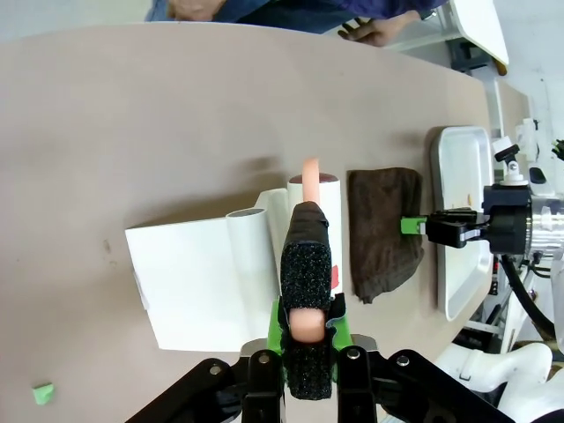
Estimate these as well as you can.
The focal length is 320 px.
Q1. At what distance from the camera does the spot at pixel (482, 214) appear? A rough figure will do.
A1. 35 centimetres

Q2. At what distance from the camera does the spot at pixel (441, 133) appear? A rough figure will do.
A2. 46 centimetres

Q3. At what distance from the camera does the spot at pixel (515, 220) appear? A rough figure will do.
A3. 31 centimetres

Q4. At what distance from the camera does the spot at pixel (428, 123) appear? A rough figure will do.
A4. 48 centimetres

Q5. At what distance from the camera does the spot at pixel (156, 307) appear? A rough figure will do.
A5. 23 centimetres

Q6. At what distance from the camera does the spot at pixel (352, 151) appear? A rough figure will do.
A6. 36 centimetres

